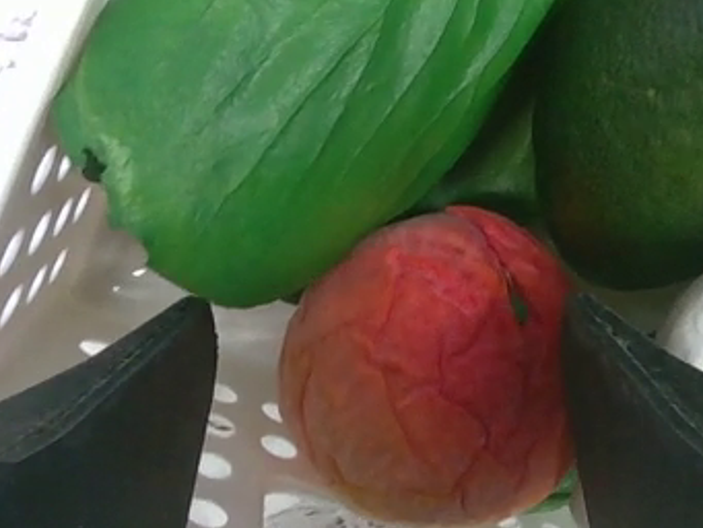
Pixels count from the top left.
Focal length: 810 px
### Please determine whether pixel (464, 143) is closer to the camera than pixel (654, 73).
No.

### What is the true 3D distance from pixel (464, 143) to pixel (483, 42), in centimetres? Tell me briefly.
~1.8 cm

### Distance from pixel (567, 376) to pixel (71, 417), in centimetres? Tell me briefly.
Straight line: 8.0 cm.

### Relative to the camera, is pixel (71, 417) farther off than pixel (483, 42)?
No.

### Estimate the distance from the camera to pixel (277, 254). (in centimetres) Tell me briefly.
Estimated at 12.9 cm.

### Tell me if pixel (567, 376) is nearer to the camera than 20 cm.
Yes.

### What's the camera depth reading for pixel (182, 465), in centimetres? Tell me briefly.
Somewhere near 13.1 cm.

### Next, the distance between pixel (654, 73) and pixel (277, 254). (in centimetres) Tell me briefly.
Around 6.5 cm, point to point.

